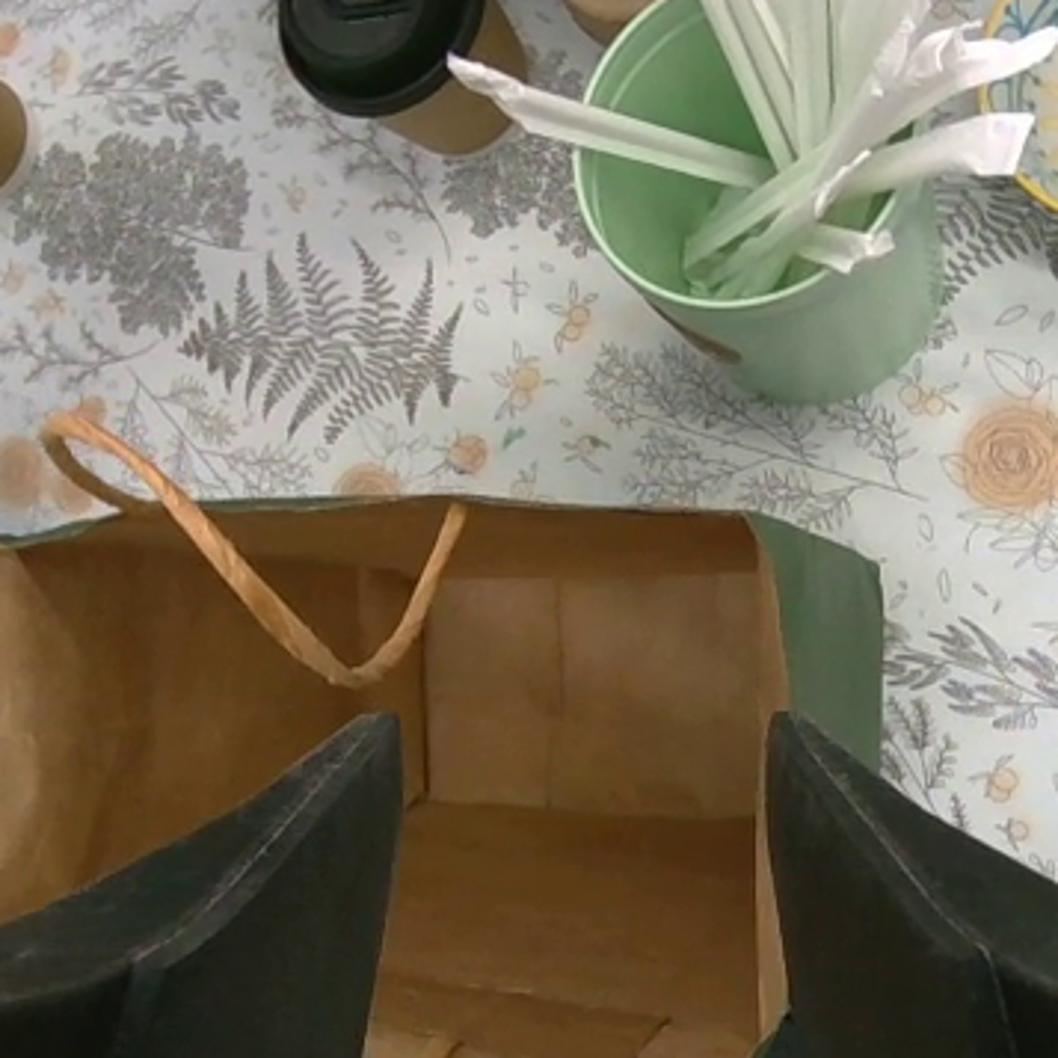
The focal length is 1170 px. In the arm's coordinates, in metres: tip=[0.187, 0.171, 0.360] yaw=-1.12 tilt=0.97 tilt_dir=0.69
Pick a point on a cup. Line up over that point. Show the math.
Cup: at (810, 342)
Where the gripper would land: (872, 683)
Gap right in the picture ≈ -0.007 m
Gap up in the picture ≈ 0.116 m
Picture right, in the arm's axes = (cos(yaw), sin(yaw)) = (cos(-1.12), sin(-1.12)) = (0.436, -0.900)
Picture up, in the arm's axes = (-sin(yaw), cos(yaw)) = (0.900, 0.436)
Move = gap right * picture right + gap up * picture up = -0.007 * (0.436, -0.900) + 0.116 * (0.900, 0.436) = (0.101, 0.057) m
New position = tip + move = (0.187, 0.171) + (0.101, 0.057) = (0.288, 0.228) m
Length of the move = sqrt(0.101^2 + 0.057^2) = 0.116 m
Lined up to begin with (within 0.02 m)? 0.116 >= 0.02, so no
